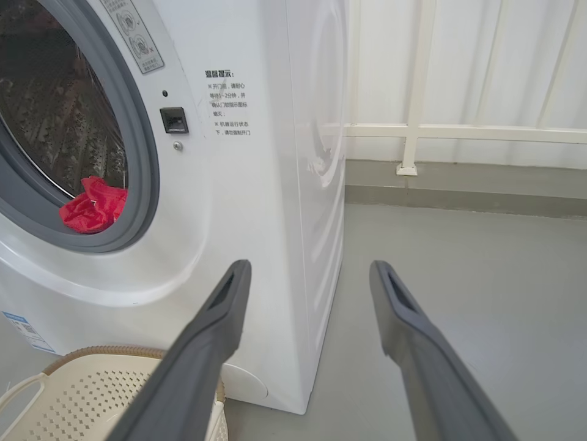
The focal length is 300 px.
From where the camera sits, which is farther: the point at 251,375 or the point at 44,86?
the point at 44,86

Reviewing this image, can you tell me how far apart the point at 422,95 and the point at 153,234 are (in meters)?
0.867

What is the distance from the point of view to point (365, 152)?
1069 millimetres

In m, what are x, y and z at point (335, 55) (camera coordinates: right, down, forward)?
(0.056, -0.219, 0.391)

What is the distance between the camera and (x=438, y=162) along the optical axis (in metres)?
1.068

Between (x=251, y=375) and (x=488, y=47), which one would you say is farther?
(x=488, y=47)

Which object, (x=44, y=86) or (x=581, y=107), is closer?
(x=44, y=86)

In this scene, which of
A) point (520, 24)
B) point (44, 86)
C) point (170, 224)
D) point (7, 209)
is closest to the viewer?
point (170, 224)

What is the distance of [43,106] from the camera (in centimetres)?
51.3

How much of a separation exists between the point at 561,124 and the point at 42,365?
1499 mm

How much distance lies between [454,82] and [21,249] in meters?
1.116

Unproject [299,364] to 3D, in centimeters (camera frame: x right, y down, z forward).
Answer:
(0.7, 18.1, 37.6)

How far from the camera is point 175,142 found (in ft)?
0.875

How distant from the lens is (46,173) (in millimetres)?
456

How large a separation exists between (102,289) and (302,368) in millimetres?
303

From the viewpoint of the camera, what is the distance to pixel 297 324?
0.340 metres

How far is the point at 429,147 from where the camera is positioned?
1.031 meters

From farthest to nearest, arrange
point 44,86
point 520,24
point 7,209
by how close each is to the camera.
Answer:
point 520,24 > point 44,86 > point 7,209

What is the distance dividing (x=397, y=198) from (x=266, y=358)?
0.725m

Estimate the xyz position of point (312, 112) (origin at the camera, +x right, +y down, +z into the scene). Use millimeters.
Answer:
(19, -111, 306)

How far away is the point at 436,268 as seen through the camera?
28.48 inches

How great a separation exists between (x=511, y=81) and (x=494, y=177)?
0.290 meters

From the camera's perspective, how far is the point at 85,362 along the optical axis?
1.482 ft
